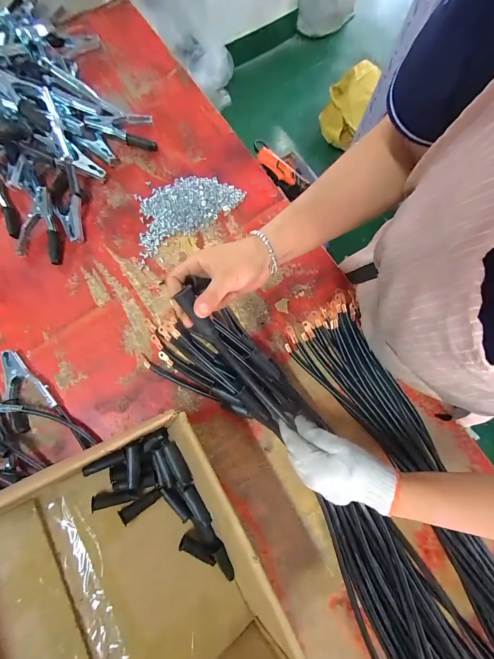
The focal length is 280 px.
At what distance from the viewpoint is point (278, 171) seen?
3.150 feet

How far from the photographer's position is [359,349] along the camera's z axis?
52.0 cm

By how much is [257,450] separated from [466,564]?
36.2 cm

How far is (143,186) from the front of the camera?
0.62 meters

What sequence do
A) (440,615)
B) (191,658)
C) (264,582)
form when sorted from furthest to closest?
(440,615)
(191,658)
(264,582)

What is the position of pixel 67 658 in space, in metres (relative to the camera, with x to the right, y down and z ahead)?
(-0.231, 0.425, 0.306)

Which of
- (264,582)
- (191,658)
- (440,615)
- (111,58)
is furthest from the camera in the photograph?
(111,58)

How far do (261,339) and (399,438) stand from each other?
0.28m

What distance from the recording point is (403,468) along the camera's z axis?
0.42m

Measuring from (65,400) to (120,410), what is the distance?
3.90 inches

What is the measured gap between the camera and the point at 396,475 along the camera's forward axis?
0.31 metres

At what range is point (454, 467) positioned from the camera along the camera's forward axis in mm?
493

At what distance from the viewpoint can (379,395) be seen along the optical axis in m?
0.49

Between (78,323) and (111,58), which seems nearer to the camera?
(78,323)

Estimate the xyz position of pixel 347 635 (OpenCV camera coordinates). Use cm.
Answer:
(15.5, 47.8, 39.2)

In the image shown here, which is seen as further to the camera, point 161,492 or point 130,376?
point 130,376

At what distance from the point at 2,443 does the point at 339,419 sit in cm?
57.3

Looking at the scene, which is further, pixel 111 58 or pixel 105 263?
pixel 111 58

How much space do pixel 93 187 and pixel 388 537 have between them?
0.87 metres

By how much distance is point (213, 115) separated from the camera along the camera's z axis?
2.247 ft

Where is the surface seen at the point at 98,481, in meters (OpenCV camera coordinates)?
(-0.225, 0.231, 0.388)

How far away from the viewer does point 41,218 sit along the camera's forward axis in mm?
562

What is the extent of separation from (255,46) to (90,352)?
231.5cm
